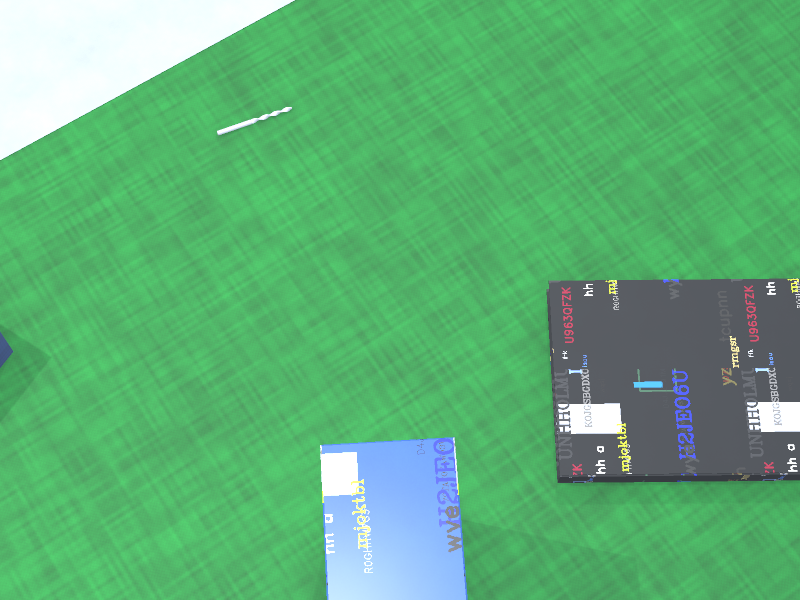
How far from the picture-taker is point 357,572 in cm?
71.7

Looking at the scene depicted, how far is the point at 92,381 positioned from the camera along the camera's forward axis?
36.27 inches

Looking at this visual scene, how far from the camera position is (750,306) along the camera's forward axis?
0.930m

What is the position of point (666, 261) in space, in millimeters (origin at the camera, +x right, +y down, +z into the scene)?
(174, -25, 957)

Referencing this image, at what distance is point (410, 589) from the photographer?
0.714 m

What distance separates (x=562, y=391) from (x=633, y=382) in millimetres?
45

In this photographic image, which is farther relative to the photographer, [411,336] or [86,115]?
[86,115]

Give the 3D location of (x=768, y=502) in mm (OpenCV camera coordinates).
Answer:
(226, 124, 895)

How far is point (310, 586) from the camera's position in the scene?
0.872 meters

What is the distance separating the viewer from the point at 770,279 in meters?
0.937

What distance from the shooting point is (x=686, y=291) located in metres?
0.933

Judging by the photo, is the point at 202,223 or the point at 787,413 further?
the point at 202,223

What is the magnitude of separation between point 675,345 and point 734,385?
0.044 metres

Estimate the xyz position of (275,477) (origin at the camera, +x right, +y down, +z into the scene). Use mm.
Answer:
(-76, 109, 898)

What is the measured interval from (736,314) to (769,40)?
8.61 inches

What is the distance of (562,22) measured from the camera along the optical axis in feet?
3.373

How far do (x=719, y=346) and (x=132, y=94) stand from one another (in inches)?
16.86

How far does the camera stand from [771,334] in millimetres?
922

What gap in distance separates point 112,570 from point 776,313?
1.449 ft

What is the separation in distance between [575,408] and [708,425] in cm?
8.2

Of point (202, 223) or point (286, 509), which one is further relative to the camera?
point (202, 223)
